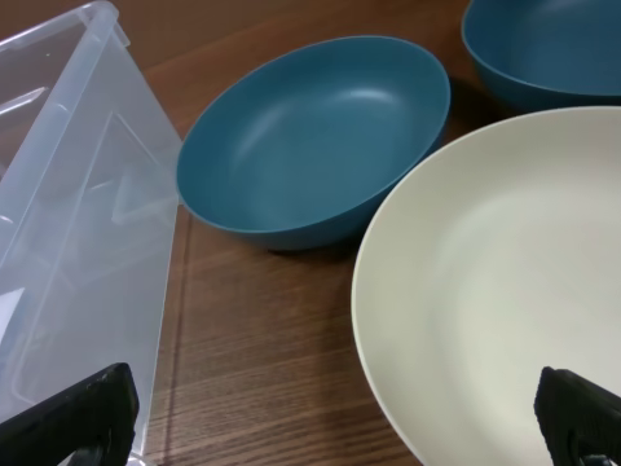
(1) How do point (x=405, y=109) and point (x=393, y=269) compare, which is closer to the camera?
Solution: point (x=393, y=269)
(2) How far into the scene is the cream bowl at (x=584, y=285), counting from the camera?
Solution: 20.0 cm
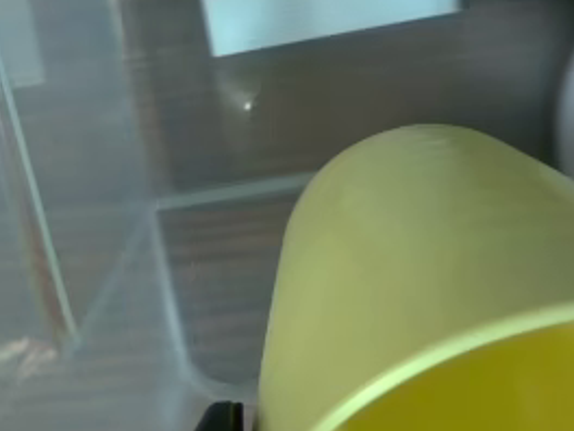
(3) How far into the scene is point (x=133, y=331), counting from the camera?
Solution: 23.1 cm
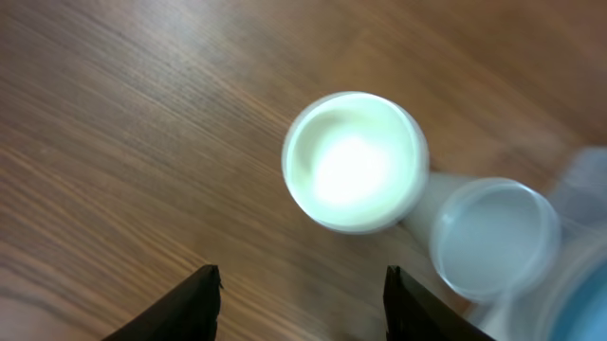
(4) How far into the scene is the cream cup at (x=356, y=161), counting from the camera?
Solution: 17.9 cm
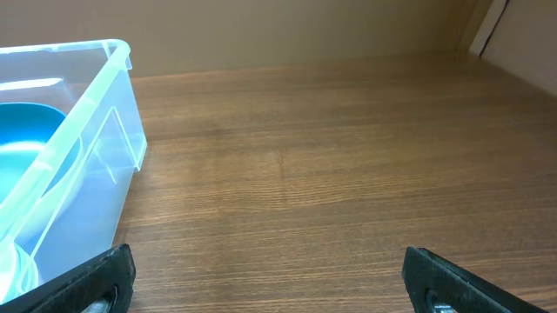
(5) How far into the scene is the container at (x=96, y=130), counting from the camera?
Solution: 25.6 cm
